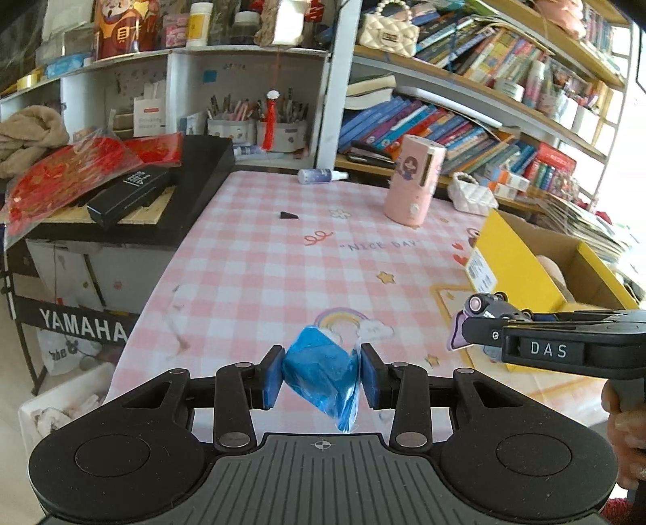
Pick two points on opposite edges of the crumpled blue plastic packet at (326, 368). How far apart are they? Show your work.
Actual size ≈ 4.1 cm
Edges: (294, 341), (359, 397)
Apparent size = √((359 - 294)² + (397 - 341)²) = 86 px
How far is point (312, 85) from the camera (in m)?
0.768
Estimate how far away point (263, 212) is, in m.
0.515
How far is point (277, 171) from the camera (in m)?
0.740
